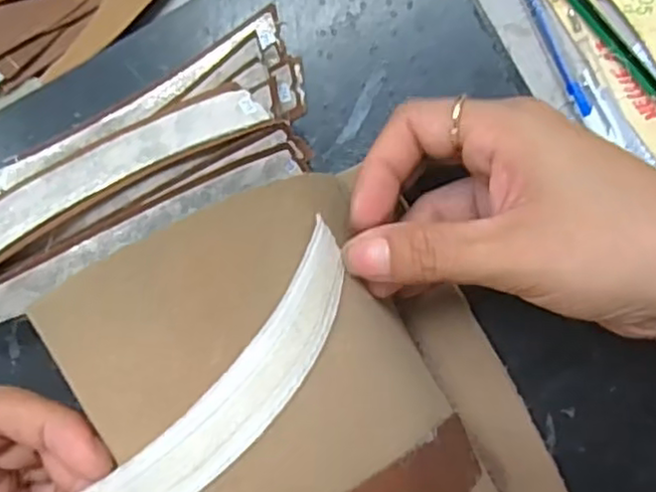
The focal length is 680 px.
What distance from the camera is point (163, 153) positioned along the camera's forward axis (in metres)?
0.272

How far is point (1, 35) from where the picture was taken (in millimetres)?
348

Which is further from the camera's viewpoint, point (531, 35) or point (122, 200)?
point (531, 35)

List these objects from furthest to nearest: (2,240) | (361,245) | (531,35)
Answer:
(531,35)
(2,240)
(361,245)

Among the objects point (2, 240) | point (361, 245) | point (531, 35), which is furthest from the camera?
point (531, 35)

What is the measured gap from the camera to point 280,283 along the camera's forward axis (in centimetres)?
20.0

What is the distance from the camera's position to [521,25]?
1.070ft

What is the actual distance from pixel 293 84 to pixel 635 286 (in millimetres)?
167

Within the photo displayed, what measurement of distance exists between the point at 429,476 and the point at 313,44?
184 mm

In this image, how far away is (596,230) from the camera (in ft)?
0.635

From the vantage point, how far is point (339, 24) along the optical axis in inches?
11.52

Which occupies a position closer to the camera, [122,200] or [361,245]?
[361,245]

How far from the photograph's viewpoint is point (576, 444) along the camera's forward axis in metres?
0.298

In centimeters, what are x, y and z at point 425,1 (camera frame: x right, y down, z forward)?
(4.2, -10.5, 28.6)

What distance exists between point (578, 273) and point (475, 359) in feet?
0.347

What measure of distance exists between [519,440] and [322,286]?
0.447 feet

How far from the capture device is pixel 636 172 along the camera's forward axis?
19.8 cm

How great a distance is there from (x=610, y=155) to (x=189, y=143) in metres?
0.158

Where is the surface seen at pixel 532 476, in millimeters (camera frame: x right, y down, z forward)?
(87, 97, 293)

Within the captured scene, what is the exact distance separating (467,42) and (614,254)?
0.431 ft

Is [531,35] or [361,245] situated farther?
[531,35]

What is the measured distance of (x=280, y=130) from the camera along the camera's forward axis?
0.288 m

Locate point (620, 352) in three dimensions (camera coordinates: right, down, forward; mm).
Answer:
(122, 44, 286)
